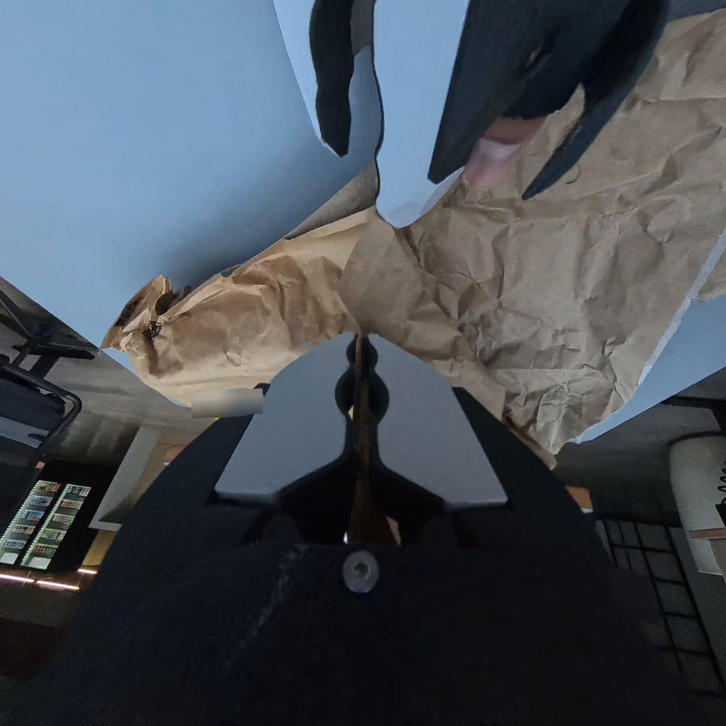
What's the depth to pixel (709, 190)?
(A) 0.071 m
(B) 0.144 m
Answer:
B
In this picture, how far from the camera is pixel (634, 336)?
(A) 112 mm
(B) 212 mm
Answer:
B
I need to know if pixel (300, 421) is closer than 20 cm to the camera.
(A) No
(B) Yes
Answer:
B
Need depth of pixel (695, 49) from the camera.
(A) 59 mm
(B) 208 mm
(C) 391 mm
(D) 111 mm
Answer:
D
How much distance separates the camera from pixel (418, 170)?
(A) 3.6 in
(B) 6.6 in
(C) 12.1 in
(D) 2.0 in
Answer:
A
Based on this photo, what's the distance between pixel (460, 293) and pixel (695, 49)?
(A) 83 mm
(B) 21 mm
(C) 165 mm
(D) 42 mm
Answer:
C
